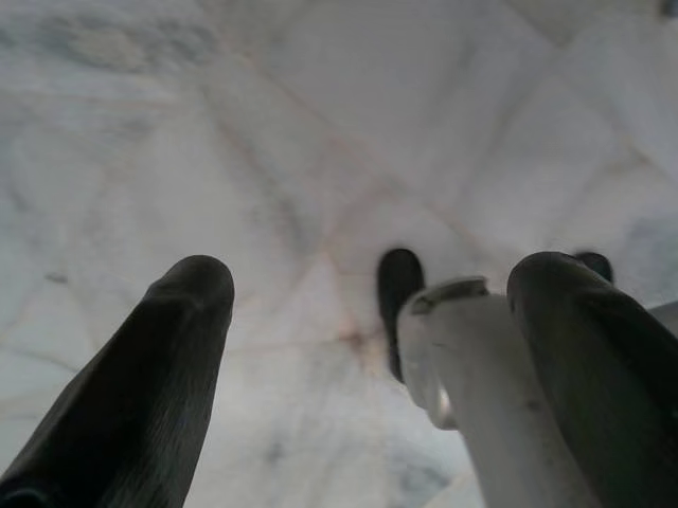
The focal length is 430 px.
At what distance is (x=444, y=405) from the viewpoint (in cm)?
22.3

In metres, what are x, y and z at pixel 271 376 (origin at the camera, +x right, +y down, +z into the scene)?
(-0.102, 0.176, 0.613)

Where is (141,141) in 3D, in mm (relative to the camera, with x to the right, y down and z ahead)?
(-280, -154, 596)

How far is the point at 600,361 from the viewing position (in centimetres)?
6.8

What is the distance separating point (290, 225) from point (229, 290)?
0.505 meters

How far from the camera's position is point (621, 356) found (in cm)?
6.5

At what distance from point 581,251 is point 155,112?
62.3 centimetres

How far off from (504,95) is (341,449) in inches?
21.43

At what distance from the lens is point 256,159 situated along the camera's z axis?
1.948 feet

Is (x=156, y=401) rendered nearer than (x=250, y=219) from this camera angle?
Yes

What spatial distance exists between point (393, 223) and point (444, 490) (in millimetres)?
392

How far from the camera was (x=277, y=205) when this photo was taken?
59.8 cm

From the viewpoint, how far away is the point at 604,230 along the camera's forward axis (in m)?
0.599

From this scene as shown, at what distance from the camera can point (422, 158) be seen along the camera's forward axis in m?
0.592

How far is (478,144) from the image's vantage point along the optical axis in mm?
591

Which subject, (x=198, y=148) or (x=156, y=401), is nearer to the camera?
(x=156, y=401)

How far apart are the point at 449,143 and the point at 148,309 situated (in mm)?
570

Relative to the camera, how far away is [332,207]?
0.598m

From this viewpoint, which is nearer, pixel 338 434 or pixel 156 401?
pixel 156 401

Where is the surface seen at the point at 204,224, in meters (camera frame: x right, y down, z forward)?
(-0.193, -0.038, 0.601)

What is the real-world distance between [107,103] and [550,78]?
1.998ft
